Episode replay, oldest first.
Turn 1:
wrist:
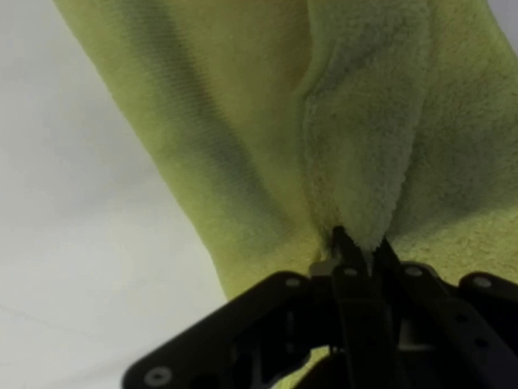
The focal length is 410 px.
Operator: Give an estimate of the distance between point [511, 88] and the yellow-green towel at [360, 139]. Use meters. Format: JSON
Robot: {"estimate_m": 0.059}
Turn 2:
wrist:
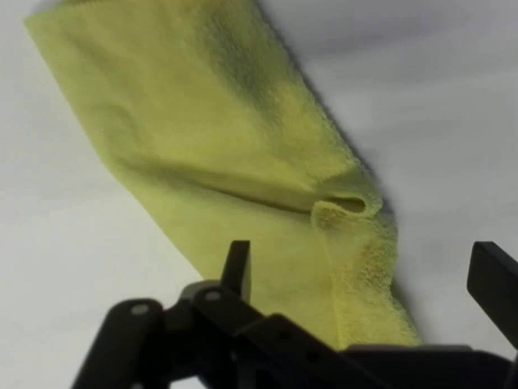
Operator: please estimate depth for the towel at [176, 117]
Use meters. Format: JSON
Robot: {"estimate_m": 0.258}
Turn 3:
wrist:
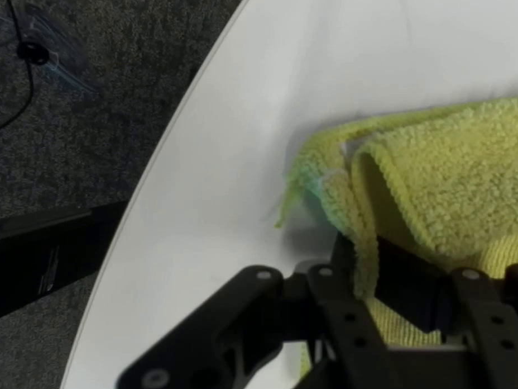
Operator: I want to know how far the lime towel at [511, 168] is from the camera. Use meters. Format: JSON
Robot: {"estimate_m": 0.143}
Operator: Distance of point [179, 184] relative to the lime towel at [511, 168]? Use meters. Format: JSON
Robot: {"estimate_m": 0.131}
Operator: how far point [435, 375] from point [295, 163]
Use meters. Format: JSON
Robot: {"estimate_m": 0.099}
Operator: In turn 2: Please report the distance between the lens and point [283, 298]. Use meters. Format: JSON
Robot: {"estimate_m": 0.289}
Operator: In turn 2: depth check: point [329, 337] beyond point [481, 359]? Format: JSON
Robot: {"estimate": true}
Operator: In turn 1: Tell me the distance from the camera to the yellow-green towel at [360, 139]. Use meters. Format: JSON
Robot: {"estimate_m": 0.159}
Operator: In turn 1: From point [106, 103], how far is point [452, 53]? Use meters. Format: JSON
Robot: {"estimate_m": 0.137}
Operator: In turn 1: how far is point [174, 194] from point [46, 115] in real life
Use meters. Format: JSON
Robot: {"estimate_m": 0.062}
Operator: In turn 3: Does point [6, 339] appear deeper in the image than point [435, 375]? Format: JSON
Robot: {"estimate": true}
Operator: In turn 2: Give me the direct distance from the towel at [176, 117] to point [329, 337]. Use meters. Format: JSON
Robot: {"estimate_m": 0.187}
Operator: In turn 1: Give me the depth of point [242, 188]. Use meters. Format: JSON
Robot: {"estimate_m": 0.172}
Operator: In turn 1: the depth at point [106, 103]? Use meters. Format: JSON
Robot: {"estimate_m": 0.172}
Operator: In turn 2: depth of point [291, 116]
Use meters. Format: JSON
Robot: {"estimate_m": 0.251}
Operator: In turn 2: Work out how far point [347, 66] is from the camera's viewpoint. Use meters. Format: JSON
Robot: {"estimate_m": 0.241}
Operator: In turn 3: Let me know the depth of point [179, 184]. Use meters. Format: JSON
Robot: {"estimate_m": 0.178}
